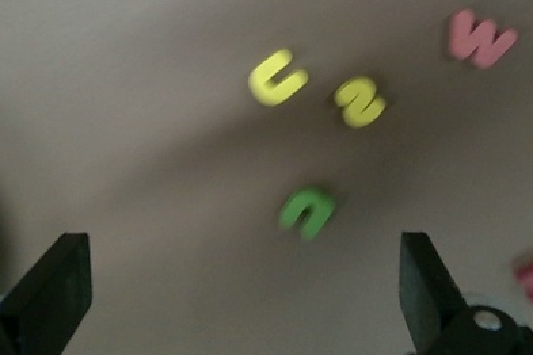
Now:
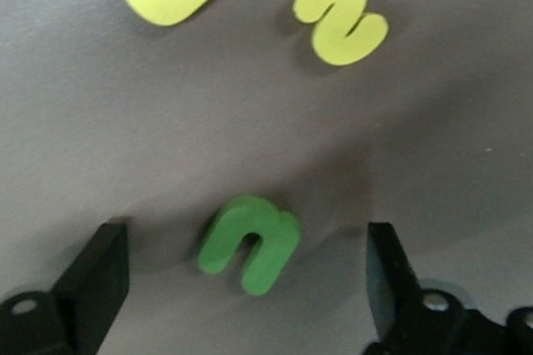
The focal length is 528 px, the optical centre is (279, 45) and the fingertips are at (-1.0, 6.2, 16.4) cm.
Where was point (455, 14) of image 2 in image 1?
[419, 99]
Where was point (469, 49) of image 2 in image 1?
[425, 117]
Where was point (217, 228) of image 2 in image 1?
[289, 206]
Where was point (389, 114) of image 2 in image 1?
[382, 150]
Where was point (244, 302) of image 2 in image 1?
[299, 244]
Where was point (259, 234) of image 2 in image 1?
[311, 208]
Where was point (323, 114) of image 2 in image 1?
[347, 149]
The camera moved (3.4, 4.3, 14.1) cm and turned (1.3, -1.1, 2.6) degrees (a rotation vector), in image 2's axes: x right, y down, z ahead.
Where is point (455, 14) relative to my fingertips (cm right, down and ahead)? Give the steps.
Match in image 1: (419, 99)
Lens distortion: small
Corrected for the turn = (419, 99) rotated by (-1.3, 1.1, -2.6) degrees = (433, 105)
Parallax in y = 105 - 14 = 91 px
Pixels from centre = 105 - 45 = 60 px
Depth = (focal length * move down - pixels from centre * move ahead) / parallax = (528 * 4.3 - 60 * 14.1) / 91 = (2270.4 - 846) / 91 = 1424.4 / 91 = 15.7 cm
Right of the camera = (x - centre x) * depth / focal length = (455 - 279) * 15.7 / 528 = 5.2 cm
Down from the camera = (y - centre y) * depth / focal length = (14 - 45) * 15.7 / 528 = -0.9 cm
Offset = (right, down, depth) - fingertips = (5.2, -0.9, 15.7) - (-1.0, 6.2, 16.4) = (6.2, -7.1, -0.7) cm
Between the fingers? no
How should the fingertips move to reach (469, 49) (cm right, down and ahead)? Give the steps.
Match in image 1: (425, 117)
Lens distortion: small
Corrected for the turn = (425, 117) rotated by (-1.3, 1.1, -2.6) degrees = (440, 123)
Parallax in y = 123 - 49 = 74 px
Pixels from centre = 123 - 45 = 78 px
Depth = (focal length * move down - pixels from centre * move ahead) / parallax = (528 * 4.3 - 78 * 14.1) / 74 = (2270.4 - 1099.8) / 74 = 1170.6 / 74 = 15.8 cm
Right of the camera = (x - centre x) * depth / focal length = (469 - 279) * 15.8 / 528 = 5.7 cm
Down from the camera = (y - centre y) * depth / focal length = (49 - 45) * 15.8 / 528 = 0.1 cm
Offset = (right, down, depth) - fingertips = (5.7, 0.1, 15.8) - (-1.0, 6.2, 16.4) = (6.7, -6.1, -0.6) cm
Between the fingers? no
